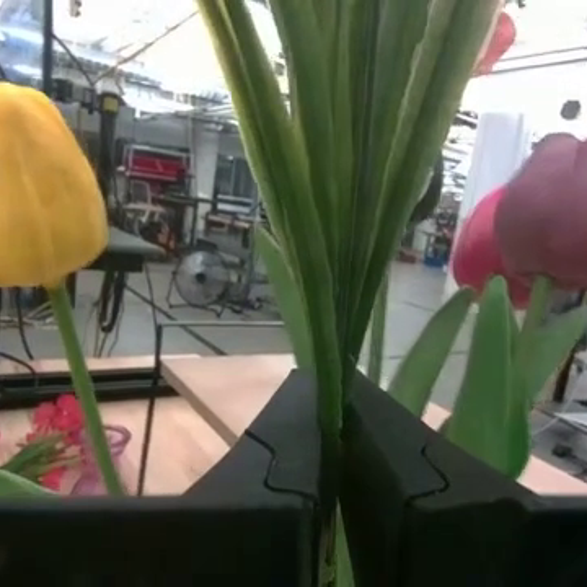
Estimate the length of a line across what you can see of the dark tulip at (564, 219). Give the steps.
Real span ≈ 4.3 cm
Endpoints: (564, 134), (564, 289)
Span in the image = 289 - 134 = 155 px
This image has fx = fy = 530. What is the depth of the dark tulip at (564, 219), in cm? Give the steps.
Distance = focal length × real span / span in the image = 530 × 4.3 / 155 = 14.7 cm
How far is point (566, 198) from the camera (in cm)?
14.0
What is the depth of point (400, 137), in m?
0.085
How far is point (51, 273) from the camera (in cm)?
12.3
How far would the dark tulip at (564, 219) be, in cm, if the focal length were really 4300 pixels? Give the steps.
Distance = focal length × real span / span in the image = 4300 × 4.3 / 155 = 119.3 cm
